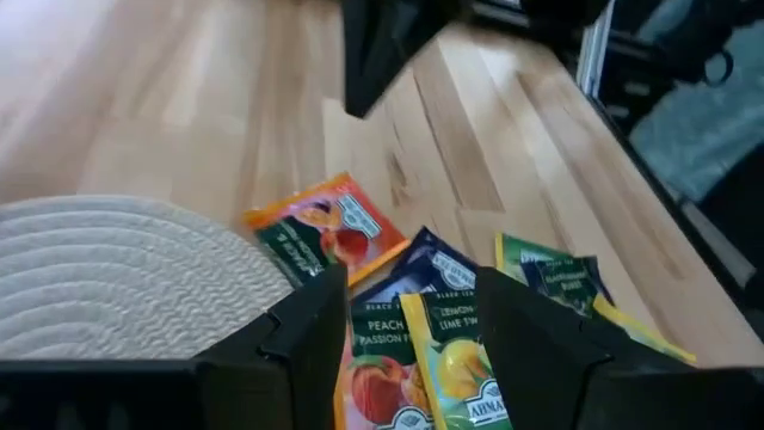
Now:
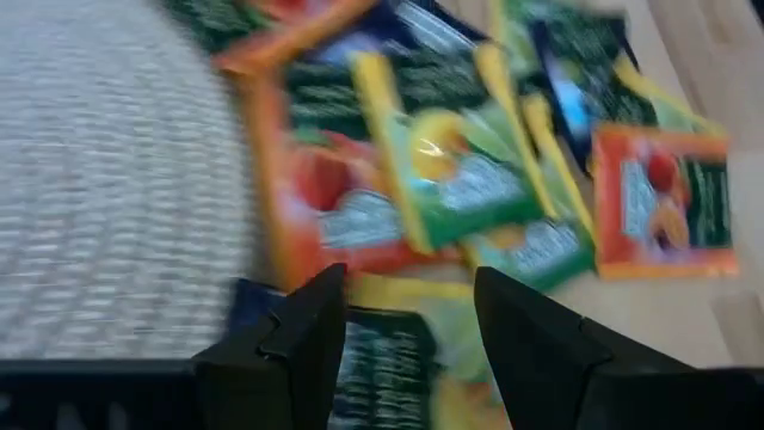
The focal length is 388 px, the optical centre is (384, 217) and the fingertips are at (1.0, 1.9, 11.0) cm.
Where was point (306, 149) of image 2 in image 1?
[368, 371]
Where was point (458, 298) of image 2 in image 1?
out of view
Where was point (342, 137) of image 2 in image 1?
[393, 362]
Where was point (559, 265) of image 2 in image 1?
out of view
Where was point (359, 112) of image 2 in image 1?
[407, 342]
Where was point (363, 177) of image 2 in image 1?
[407, 395]
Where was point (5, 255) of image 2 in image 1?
out of view
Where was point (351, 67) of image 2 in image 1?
[401, 304]
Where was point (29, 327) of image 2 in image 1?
out of view
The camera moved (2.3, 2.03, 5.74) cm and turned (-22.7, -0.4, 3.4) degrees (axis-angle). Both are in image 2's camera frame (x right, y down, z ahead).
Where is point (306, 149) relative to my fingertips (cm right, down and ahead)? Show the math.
Same point in image 1: (368, 371)
Lens distortion: small
Without the rotation = (368, 371) rotated by (22.7, 0.4, -3.4) degrees = (376, 210)
Disparity in x = 376 - 306 = 70 px
Pixels from centre = 376 - 384 = -8 px
Depth = (focal length × move right - pixels from centre × move ahead) / disparity = (388 × 2.3 - (-8) × 5.74) / 70 = (892.4 - (-45.92)) / 70 = 938.32 / 70 = 13.4 cm
Right of the camera = (x - centre x) × depth / focal length = (306 - 384) × 13.4 / 388 = -2.7 cm
Down from the camera = (y - centre y) × depth / focal length = (149 - 217) × 13.4 / 388 = -2.3 cm
From the fingertips = (right, down, depth) - fingertips = (-2.7, -2.3, 13.4) - (1.0, 1.9, 11.0) = (-3.7, -4.2, 2.4) cm
Between the fingers? no
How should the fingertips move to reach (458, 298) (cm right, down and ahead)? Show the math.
Same point in image 1: out of view, so can't triangulate
Estimated depth ≈ 13.5 cm
Right of the camera = (x - centre x) × depth / focal length = (458 - 384) × 13.5 / 388 = 2.6 cm
Down from the camera = (y - centre y) × depth / focal length = (298 - 217) × 13.5 / 388 = 2.8 cm
From the fingertips = (right, down, depth) - fingertips = (2.6, 2.8, 13.5) - (1.0, 1.9, 11.0) = (1.6, 0.9, 2.5) cm
Between the fingers? no
